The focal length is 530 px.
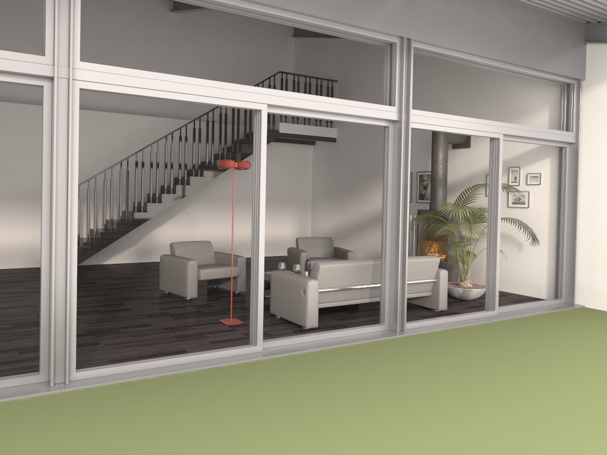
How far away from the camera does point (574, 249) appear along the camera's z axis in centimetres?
713

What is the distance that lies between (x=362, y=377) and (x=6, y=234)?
26.1 feet

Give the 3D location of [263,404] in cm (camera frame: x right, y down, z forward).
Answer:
(-27, 133, 355)

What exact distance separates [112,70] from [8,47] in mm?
7982

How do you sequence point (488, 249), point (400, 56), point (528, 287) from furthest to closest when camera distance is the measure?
point (528, 287) → point (488, 249) → point (400, 56)

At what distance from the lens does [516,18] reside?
6.31 metres

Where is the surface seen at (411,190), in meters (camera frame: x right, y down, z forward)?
(2.04, -0.32, 9.93)

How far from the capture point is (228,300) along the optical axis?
7.03m

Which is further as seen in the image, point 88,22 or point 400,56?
point 88,22

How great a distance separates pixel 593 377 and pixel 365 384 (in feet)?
6.20

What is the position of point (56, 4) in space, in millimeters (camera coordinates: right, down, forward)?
(-1730, -1422, 3681)

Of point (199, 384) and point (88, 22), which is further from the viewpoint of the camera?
point (88, 22)

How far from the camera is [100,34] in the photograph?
11182mm

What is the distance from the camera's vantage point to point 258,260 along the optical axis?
15.2 ft

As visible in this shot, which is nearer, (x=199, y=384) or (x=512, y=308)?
(x=199, y=384)

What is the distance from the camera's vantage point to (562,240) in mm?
7228

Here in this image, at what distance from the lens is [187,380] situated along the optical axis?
3.97m

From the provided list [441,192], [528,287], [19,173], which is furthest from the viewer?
[19,173]

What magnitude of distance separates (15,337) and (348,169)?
7887 mm

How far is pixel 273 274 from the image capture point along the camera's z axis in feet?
20.0

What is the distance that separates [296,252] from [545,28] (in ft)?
15.6

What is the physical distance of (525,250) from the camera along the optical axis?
788cm

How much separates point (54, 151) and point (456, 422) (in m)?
3.26
